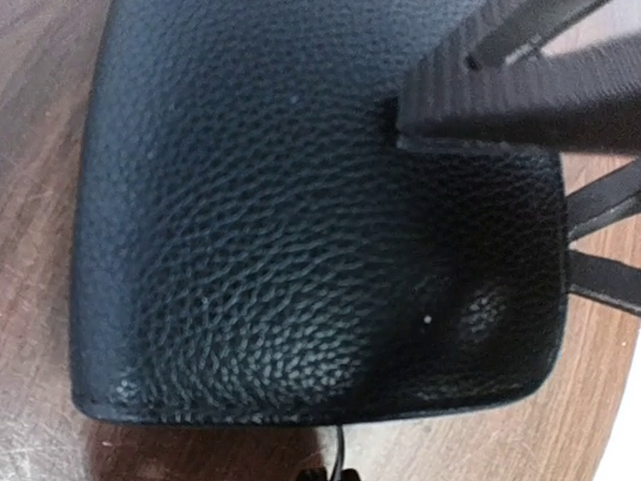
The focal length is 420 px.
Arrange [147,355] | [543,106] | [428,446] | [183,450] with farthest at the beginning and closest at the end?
[428,446] → [183,450] → [147,355] → [543,106]

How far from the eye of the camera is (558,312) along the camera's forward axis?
85 millimetres

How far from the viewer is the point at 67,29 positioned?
0.086 m

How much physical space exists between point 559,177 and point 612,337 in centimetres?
12.1

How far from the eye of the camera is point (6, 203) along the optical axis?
0.077 m

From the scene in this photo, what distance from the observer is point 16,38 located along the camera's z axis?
0.263ft

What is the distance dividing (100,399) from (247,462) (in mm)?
44

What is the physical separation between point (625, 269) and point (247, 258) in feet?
0.301

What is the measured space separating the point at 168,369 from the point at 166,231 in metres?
0.024

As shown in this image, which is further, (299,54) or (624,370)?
(624,370)

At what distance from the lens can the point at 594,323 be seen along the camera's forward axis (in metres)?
0.152

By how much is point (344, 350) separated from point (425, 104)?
0.147 ft

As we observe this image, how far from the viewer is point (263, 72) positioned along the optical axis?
7.5cm

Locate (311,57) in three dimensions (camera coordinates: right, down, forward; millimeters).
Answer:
(-2, -36, 78)

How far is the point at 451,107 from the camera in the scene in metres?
0.058

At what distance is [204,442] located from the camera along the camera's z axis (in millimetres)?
87

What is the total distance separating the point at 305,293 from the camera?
7.3cm

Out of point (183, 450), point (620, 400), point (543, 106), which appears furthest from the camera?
point (620, 400)

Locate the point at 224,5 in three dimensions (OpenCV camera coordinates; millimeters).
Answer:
(-19, -47, 74)

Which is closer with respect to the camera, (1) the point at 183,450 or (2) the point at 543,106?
(2) the point at 543,106

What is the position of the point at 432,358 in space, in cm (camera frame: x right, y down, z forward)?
(2.2, 2.3, 7.7)

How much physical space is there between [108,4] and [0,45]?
0.031 m
